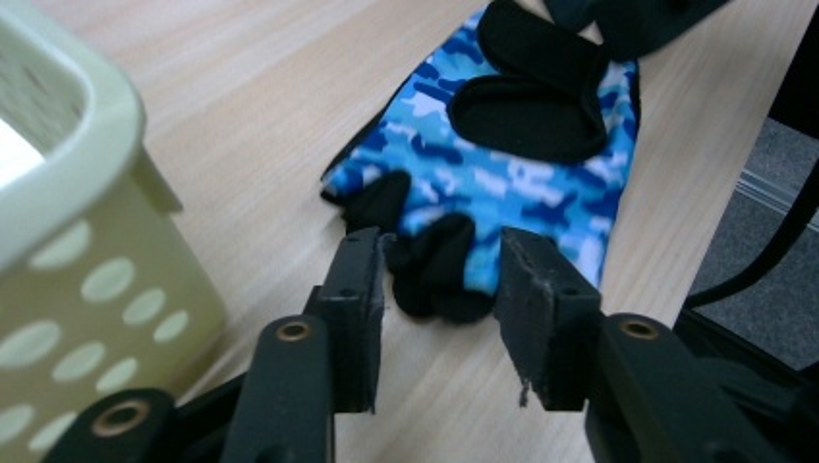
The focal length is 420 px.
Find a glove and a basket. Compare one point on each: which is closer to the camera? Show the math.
Glove: at (493, 149), depth ≈ 14.1 cm
Basket: at (112, 311), depth ≈ 8.1 cm
Depths: 8.1 < 14.1
Closer: basket
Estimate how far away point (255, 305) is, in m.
0.130
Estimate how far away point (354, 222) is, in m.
0.134
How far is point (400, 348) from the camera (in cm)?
12.7
